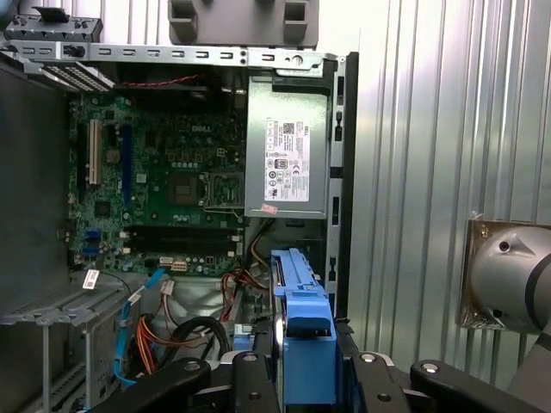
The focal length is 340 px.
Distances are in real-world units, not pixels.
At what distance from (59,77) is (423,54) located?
1.552 feet

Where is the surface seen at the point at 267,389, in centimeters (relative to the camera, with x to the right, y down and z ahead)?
(-0.2, 4.9, 9.3)

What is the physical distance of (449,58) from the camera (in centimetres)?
48.1

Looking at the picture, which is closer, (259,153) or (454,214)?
(259,153)

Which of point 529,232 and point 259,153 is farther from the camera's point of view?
point 529,232

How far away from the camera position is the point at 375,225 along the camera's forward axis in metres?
0.49

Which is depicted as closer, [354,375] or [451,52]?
[354,375]

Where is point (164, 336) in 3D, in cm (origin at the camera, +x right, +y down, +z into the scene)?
(-15.4, 17.6, 47.2)

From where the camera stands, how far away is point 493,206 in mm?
491

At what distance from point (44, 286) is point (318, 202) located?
0.35 metres

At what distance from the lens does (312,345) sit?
133 mm

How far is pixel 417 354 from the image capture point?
497 mm

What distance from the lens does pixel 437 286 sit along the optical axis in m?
0.49

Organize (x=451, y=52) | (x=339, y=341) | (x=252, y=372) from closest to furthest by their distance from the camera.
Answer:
1. (x=252, y=372)
2. (x=339, y=341)
3. (x=451, y=52)

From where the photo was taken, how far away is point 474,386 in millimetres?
96

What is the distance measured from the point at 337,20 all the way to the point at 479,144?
269mm

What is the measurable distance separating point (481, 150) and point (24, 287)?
611 mm

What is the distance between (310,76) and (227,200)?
0.21 metres

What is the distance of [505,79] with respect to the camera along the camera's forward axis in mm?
485

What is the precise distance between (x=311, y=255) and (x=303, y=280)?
0.30 m

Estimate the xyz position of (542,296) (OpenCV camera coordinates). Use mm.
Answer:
(308, 99, 387)

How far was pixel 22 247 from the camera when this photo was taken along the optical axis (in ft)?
1.22

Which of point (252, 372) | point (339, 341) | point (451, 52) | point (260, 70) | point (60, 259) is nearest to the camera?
point (252, 372)
